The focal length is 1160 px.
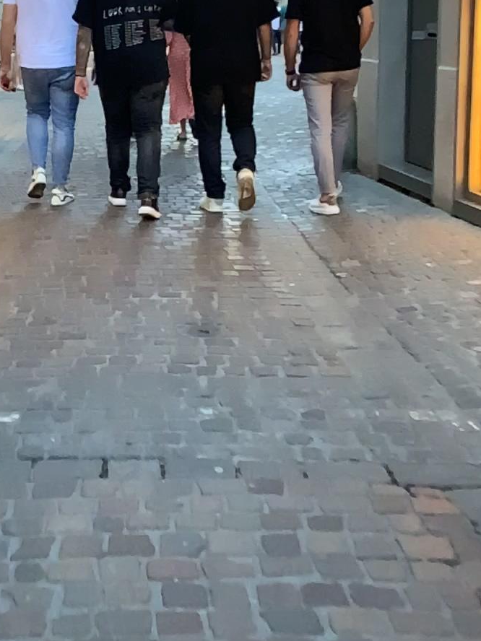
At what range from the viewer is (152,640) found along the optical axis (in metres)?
2.48

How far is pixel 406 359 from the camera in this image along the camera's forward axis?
4475 millimetres

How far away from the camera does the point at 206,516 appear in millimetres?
2981

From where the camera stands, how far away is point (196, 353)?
14.7 feet

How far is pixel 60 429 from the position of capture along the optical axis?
3.64 m

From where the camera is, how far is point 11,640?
2370 mm

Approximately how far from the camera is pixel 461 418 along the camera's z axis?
12.6ft

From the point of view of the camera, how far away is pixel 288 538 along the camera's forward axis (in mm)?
2860

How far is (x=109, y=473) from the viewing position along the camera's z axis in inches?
129
